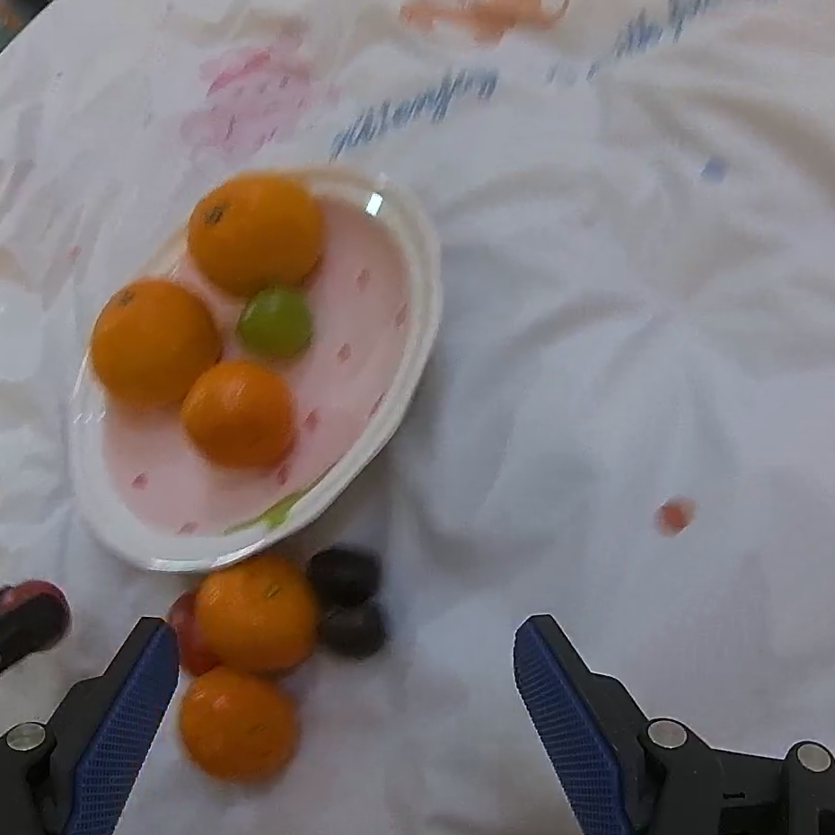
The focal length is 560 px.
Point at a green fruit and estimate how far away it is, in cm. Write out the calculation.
Position in the image: (276, 322)
Edges: (238, 322), (312, 322)
Apparent size = 312 - 238 = 74 px
True size ≈ 3.1 cm
Distance from the camera = focal length · true size / apparent size = 560 · 3.1 / 74 = 23.5 cm
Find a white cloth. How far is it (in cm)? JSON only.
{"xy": [760, 217], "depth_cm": 13.8}
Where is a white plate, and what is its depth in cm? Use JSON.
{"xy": [155, 549], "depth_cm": 21.1}
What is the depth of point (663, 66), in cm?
15.9
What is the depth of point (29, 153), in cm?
39.8
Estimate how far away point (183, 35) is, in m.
0.35
